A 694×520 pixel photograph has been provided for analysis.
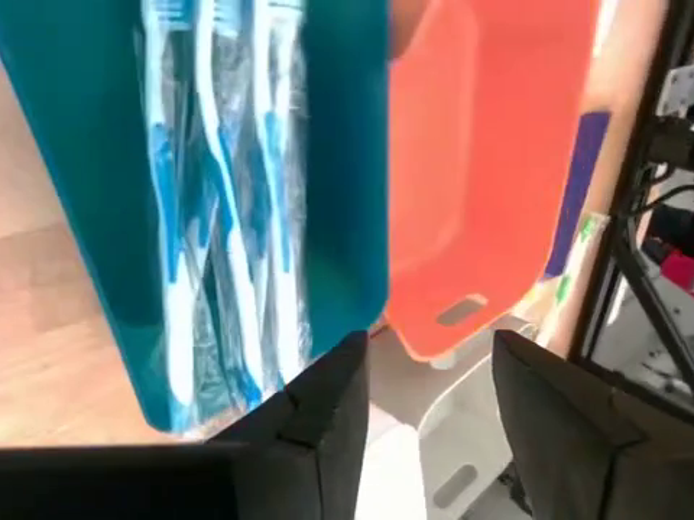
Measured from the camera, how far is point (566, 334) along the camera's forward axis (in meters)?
0.664

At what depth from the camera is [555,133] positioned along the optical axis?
0.287 metres

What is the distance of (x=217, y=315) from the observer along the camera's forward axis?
186 mm

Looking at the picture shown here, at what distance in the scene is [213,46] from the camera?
0.553 ft

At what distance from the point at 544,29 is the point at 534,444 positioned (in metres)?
0.260

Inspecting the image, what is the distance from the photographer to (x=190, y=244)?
18.6 centimetres

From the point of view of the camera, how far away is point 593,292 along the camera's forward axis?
647 millimetres

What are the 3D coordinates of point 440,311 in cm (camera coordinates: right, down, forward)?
(6.4, 3.5, 31.7)

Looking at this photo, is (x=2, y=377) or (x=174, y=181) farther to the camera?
(x=2, y=377)

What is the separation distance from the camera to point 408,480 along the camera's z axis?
1.030ft

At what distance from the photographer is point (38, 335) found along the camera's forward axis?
21.2 centimetres

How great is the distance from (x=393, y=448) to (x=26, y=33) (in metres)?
0.263

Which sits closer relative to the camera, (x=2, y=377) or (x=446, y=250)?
(x=2, y=377)

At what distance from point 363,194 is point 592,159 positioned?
0.377 metres

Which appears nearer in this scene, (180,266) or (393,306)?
(180,266)

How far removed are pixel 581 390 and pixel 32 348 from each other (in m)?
0.224

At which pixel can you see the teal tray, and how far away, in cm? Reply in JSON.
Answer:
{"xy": [340, 188], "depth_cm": 22.9}

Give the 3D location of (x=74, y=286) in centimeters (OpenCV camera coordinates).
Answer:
(-11.9, 1.2, 21.4)
